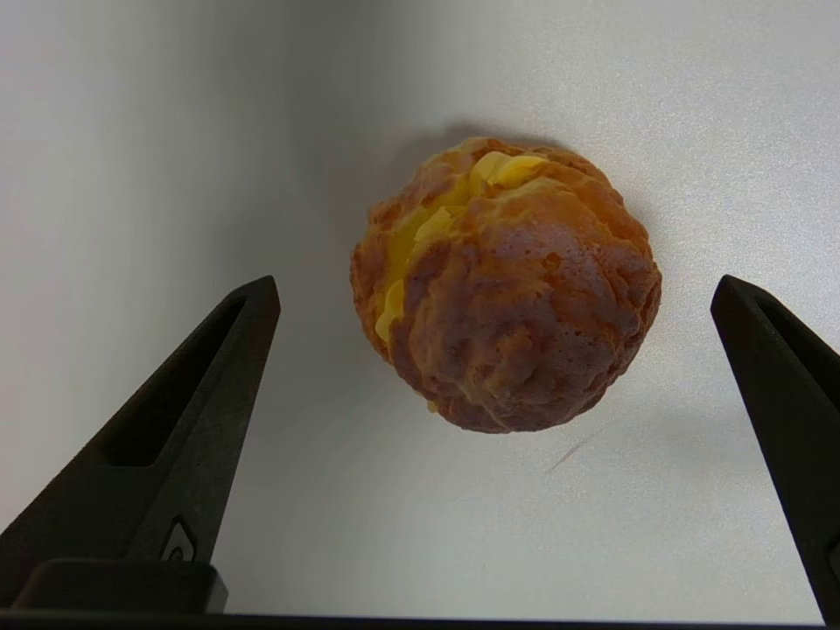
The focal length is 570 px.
the pastry depth (from camera) = 11.6 centimeters.
the pastry physical width = 6.6 centimeters.
